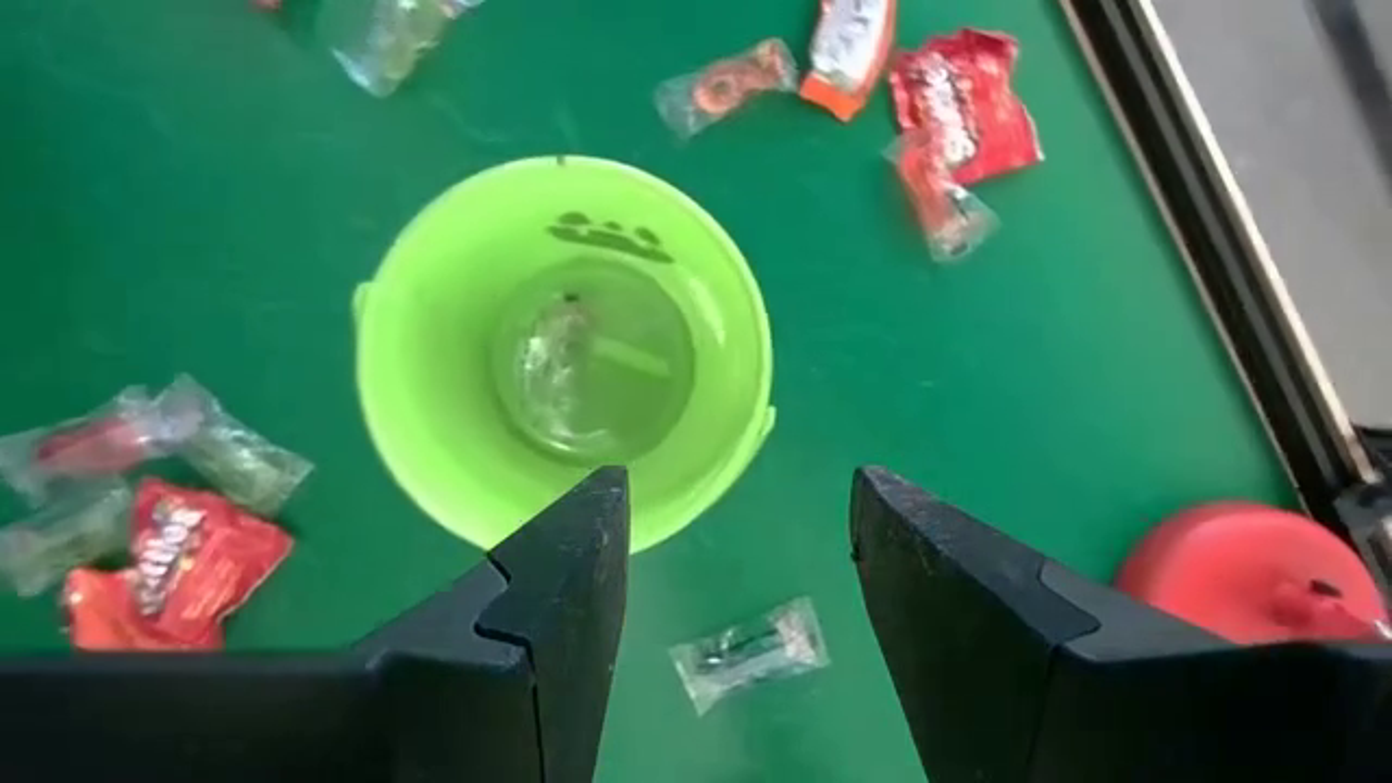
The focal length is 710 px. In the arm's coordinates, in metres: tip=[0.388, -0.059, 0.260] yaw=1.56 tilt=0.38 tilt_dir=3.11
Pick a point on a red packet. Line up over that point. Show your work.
Red packet: at (960, 105)
Going straight down, the gripper lands at: (716, 442)
Offset right in the picture ≈ 0.130 m
Offset up in the picture ≈ 0.170 m
Picture right, in the arm's axes = (cos(yaw), sin(yaw)) = (cos(1.56), sin(1.56)) = (0.011, 1.000)
Picture up, in the arm's axes = (-sin(yaw), cos(yaw)) = (-1.000, 0.011)
Move = offset right × picture right + offset up × picture up = 0.130 × (0.011, 1.000) + 0.170 × (-1.000, 0.011) = (-0.169, 0.132) m
New position = tip + move = (0.388, -0.059) + (-0.169, 0.132) = (0.219, 0.073) m
Distance to move = √((-0.169)² + 0.132²) = 0.214 m
Lined up to begin with (within 0.02 m)? 0.214 ≥ 0.02, so no
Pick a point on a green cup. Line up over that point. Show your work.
Green cup: at (568, 349)
Going straight down, the gripper lands at: (716, 442)
Offset right in the picture ≈ -0.070 m
Offset up in the picture ≈ 0.041 m
Picture right, in the arm's axes = (cos(yaw), sin(yaw)) = (cos(1.56), sin(1.56)) = (0.011, 1.000)
Picture up, in the arm's axes = (-sin(yaw), cos(yaw)) = (-1.000, 0.011)
Move = offset right × picture right + offset up × picture up = -0.070 × (0.011, 1.000) + 0.041 × (-1.000, 0.011) = (-0.042, -0.070) m
New position = tip + move = (0.388, -0.059) + (-0.042, -0.070) = (0.346, -0.129) m
Distance to move = √((-0.042)² + (-0.070)²) = 0.082 m
Lined up to begin with (within 0.02 m)? 0.082 ≥ 0.02, so no
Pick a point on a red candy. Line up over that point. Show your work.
Red candy: at (209, 551)
Going straight down, the gripper lands at: (716, 442)
Offset right in the picture ≈ -0.245 m
Offset up in the picture ≈ -0.060 m
Picture right, in the arm's axes = (cos(yaw), sin(yaw)) = (cos(1.56), sin(1.56)) = (0.011, 1.000)
Picture up, in the arm's axes = (-sin(yaw), cos(yaw)) = (-1.000, 0.011)
Move = offset right × picture right + offset up × picture up = -0.245 × (0.011, 1.000) + (-0.060) × (-1.000, 0.011) = (0.057, -0.246) m
New position = tip + move = (0.388, -0.059) + (0.057, -0.246) = (0.445, -0.305) m
Distance to move = √(0.057² + (-0.246)²) = 0.253 m
Lined up to begin with (within 0.02 m)? 0.253 ≥ 0.02, so no
